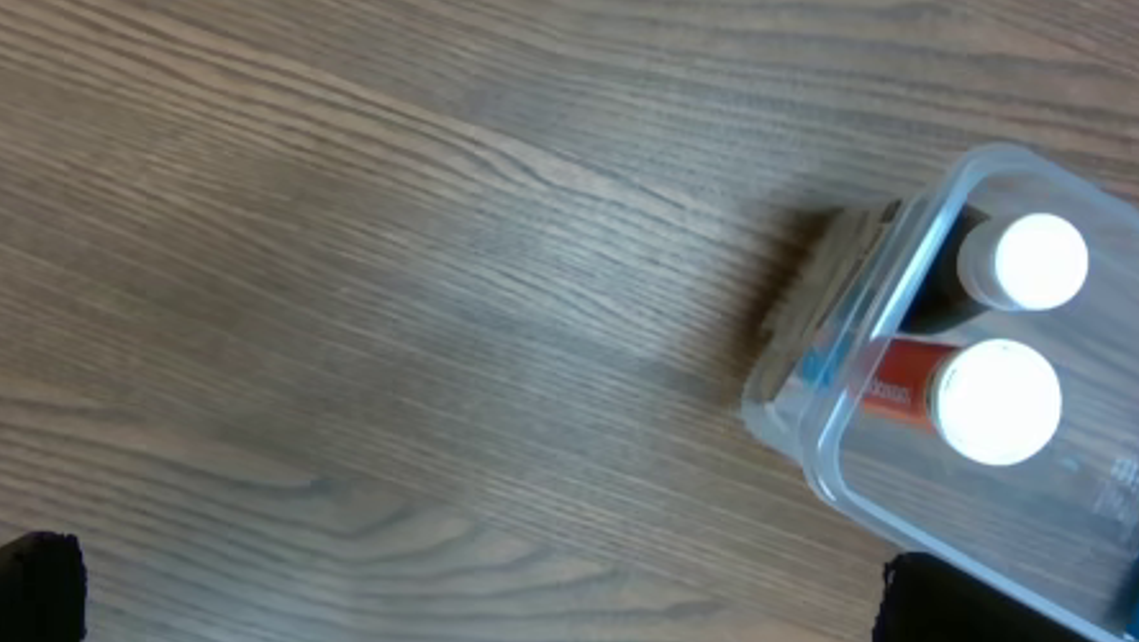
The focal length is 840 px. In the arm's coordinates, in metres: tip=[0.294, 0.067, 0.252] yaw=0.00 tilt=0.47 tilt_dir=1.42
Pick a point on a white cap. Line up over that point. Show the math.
White cap: at (996, 389)
Where the gripper would land: (430, 369)
Error right in the image ≈ 0.150 m
Error up in the image ≈ 0.008 m (measured parallel to the ground, though from here the point appears below the landing spot)
Image right, in the arm's axes = (cos(yaw), sin(yaw)) = (cos(0.00), sin(0.00)) = (1.000, 0.000)
Image up, in the arm's axes = (-sin(yaw), cos(yaw)) = (0.000, 1.000)
Move = error right * image right + error up * image up = 0.150 * (1.000, 0.000) + 0.008 * (0.000, 1.000) = (0.150, 0.008) m
Goal = tip + move = (0.294, 0.067) + (0.150, 0.008) = (0.444, 0.075) m
Distance to move = sqrt(0.150^2 + 0.008^2) = 0.150 m
Lined up before the move (within 0.02 m)? 0.150 >= 0.02, so no
